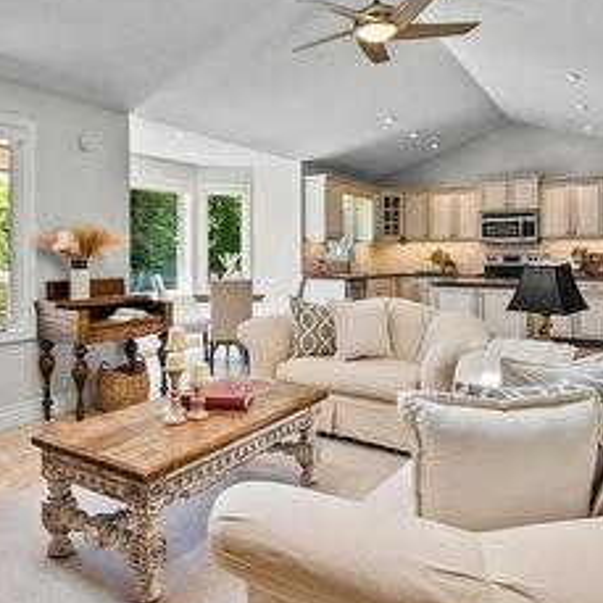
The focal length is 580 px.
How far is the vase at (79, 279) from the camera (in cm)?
432.4
